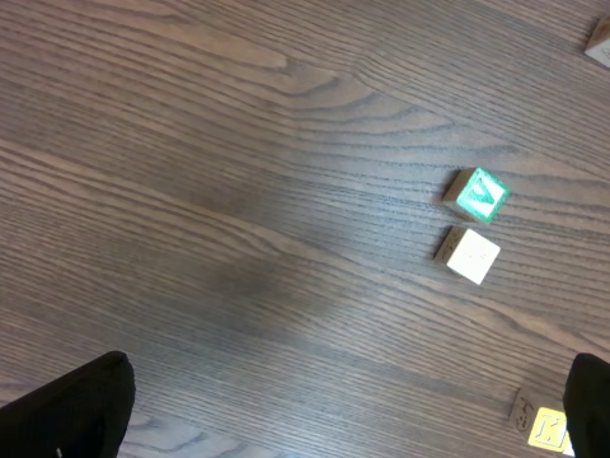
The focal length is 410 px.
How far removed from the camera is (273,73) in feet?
0.986

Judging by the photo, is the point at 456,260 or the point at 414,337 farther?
the point at 414,337

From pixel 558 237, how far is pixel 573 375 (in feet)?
0.869

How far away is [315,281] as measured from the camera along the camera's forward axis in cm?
31.0

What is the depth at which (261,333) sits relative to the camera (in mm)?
313

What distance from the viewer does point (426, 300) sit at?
1.022 ft

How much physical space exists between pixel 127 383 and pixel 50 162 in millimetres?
264

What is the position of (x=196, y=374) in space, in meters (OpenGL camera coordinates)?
(-0.080, -0.108, -0.314)

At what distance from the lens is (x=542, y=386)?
12.46 inches

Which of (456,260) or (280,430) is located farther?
(280,430)

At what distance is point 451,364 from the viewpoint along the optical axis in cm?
31.5

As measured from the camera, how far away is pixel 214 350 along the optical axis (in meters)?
0.313

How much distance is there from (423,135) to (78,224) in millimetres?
258

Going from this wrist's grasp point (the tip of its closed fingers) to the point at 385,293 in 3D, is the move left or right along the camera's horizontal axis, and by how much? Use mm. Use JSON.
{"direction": "right", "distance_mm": 54}

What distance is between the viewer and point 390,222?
0.308 meters

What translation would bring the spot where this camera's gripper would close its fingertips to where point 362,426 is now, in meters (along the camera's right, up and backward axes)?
(0.037, -0.120, -0.223)

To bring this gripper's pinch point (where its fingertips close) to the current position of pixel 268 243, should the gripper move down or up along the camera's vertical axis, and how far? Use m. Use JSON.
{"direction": "up", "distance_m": 0.023}

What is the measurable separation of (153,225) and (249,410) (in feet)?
0.508

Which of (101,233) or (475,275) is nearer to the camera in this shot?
(475,275)

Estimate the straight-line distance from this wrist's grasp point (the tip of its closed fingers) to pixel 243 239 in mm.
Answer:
221

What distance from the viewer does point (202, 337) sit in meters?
0.313

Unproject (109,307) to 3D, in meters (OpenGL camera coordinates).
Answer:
(-0.140, -0.056, -0.311)

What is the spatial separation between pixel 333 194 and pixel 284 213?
0.039 metres

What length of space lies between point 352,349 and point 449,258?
0.101m

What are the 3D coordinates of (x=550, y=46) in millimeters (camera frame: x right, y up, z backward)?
(189, 140, -299)
